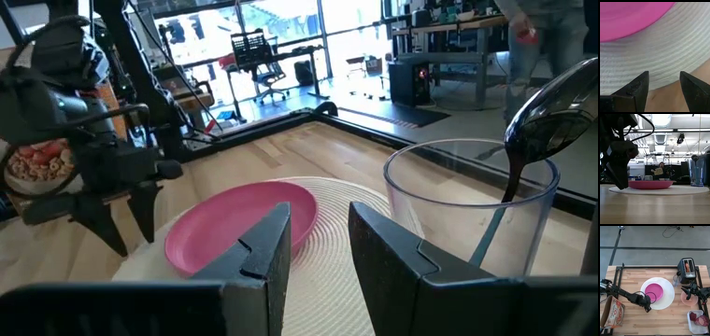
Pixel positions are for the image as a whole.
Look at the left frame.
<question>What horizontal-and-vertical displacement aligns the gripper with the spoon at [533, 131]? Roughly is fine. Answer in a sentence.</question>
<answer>Pointing the fingers straight at the spoon at [533, 131] calls for a shift of 12 cm to the right and 2 cm up.</answer>
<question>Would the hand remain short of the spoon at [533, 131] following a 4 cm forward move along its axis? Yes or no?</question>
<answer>Yes</answer>
